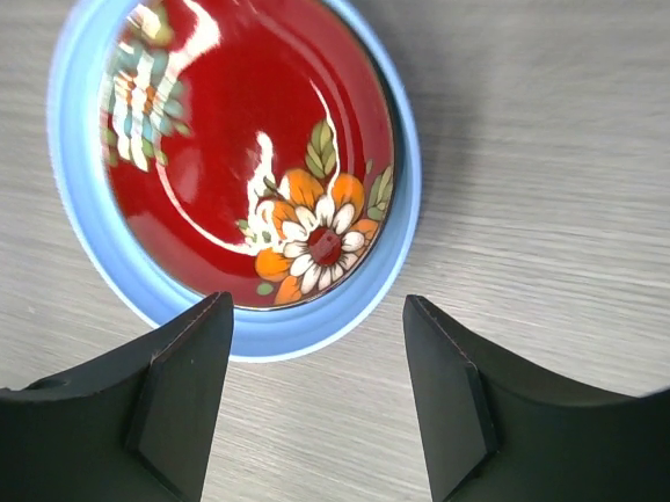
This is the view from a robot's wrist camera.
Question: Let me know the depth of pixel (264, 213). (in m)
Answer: approx. 0.226 meters

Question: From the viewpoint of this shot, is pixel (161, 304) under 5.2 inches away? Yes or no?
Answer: no

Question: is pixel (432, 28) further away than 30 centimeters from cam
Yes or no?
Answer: no

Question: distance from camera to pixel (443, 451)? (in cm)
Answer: approx. 10.1 centimeters

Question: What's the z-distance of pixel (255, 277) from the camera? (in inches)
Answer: approx. 9.2 inches

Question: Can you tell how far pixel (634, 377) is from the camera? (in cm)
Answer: approx. 20.8 centimeters

